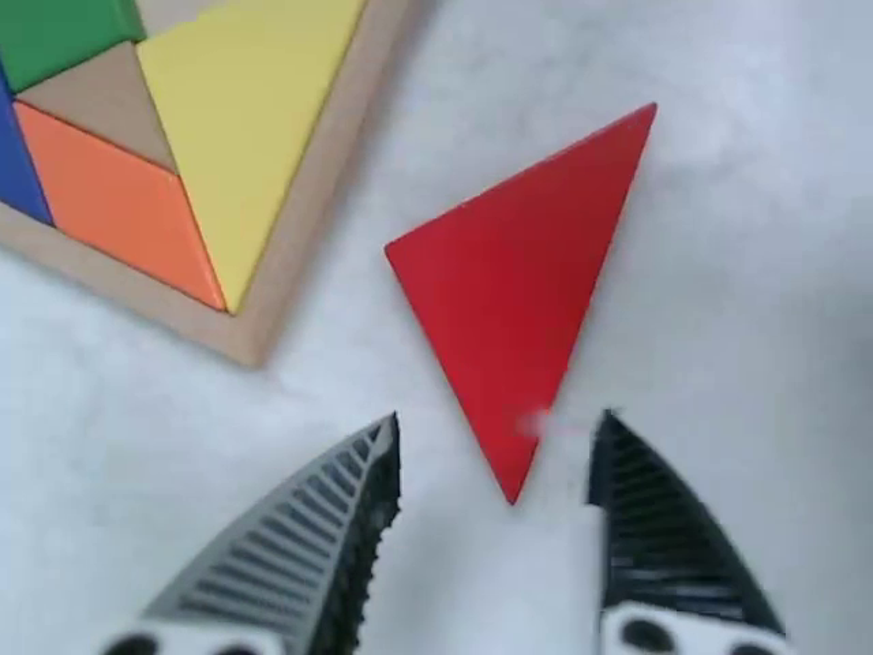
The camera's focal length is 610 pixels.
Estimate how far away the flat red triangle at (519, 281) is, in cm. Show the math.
Actual span ≈ 4.9 cm
Edges: (397, 238), (588, 306)
Span in the image = √((588 - 397)² + (306 - 238)²) = 203 px
Depth = focal length × actual span / span in the image = 610 × 4.9 / 203 = 14.7 cm
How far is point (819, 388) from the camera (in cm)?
13.8
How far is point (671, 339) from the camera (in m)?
0.14
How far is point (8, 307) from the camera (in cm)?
17.4
